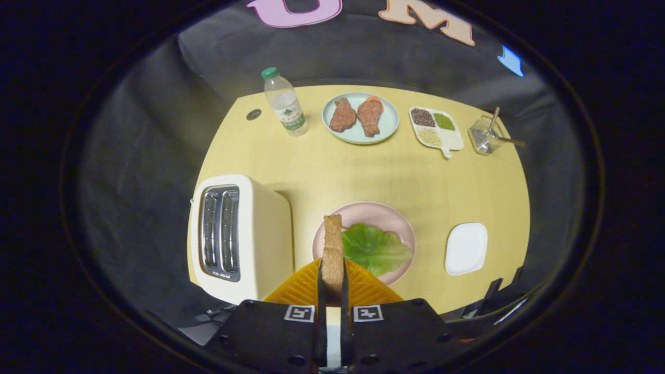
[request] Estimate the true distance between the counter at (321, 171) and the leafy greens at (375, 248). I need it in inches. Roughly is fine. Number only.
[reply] 9
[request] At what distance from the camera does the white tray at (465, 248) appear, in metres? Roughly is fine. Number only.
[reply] 0.30
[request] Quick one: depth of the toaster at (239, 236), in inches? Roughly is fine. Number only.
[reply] 7
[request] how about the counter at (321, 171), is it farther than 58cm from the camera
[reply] nope
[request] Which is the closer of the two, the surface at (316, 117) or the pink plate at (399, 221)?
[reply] pink plate at (399, 221)
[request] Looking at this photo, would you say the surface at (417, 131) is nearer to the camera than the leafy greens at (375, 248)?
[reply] nope
